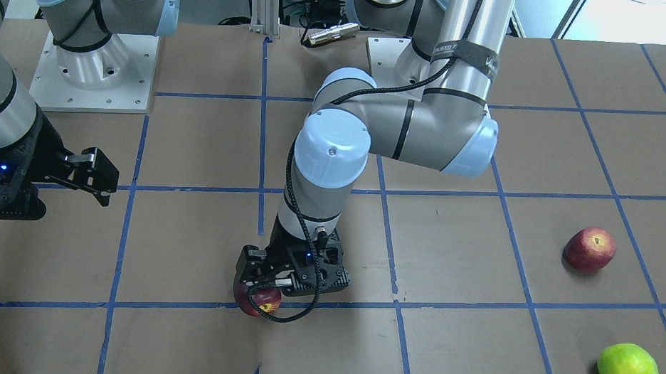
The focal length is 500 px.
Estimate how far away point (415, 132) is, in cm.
57.9
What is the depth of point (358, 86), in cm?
59.8
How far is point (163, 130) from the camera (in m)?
1.033
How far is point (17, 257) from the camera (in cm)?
87.3
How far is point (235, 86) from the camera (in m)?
1.102
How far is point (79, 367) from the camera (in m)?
0.786
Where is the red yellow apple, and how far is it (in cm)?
(590, 249), 86.9 cm
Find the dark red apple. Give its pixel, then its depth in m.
(266, 300), 0.795 m
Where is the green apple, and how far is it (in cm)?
(625, 369), 75.8 cm
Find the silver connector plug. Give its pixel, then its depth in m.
(336, 31), 1.183 m
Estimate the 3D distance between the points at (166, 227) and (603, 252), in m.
0.781
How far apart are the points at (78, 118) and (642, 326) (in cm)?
115.1
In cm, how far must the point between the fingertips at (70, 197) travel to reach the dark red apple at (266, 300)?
32.8
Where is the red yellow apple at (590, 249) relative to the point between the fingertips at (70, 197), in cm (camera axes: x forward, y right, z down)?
23.5, 80.3, 7.5
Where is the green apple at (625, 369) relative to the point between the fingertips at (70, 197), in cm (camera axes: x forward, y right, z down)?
12.4, 79.2, 25.5
